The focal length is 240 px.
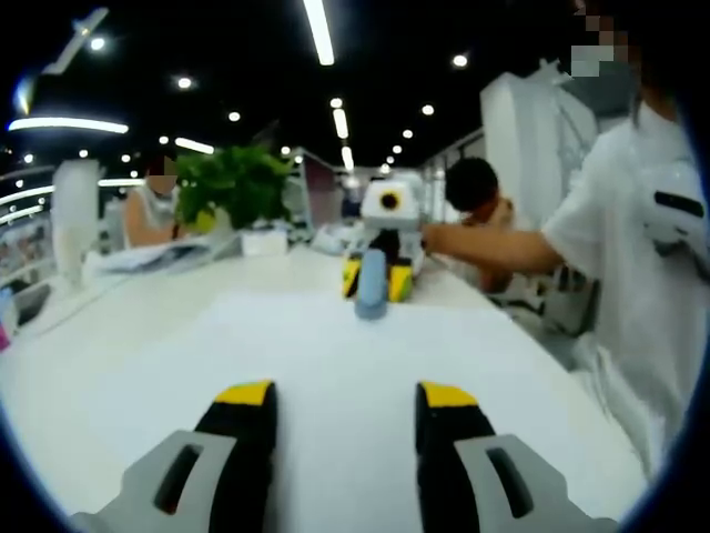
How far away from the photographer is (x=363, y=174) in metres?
6.449

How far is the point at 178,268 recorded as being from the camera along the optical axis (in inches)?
14.47

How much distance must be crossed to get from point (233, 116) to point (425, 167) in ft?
15.907

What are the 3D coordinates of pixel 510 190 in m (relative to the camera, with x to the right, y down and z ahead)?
(1.660, -0.905, 1.994)

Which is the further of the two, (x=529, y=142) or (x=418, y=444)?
(x=529, y=142)

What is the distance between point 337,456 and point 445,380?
0.268 ft

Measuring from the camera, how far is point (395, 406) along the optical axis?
112 millimetres

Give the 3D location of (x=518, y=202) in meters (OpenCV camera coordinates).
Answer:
(1.646, -0.733, 1.875)

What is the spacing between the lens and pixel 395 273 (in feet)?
0.811

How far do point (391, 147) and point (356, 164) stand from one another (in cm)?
132.6

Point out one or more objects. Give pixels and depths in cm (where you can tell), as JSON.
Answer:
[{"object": "person", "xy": [632, 255]}, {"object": "paper", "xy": [333, 366], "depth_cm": 14.6}, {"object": "punch", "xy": [372, 284], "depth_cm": 20.0}]

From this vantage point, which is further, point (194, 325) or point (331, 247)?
point (331, 247)

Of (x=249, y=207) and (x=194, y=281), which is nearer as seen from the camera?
(x=194, y=281)

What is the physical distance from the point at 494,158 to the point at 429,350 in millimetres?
2974

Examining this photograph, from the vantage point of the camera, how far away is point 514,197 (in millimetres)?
1951

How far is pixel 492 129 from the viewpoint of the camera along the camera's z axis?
6.868 ft

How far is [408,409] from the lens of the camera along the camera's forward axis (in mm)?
109

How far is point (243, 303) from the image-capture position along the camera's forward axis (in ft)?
0.769
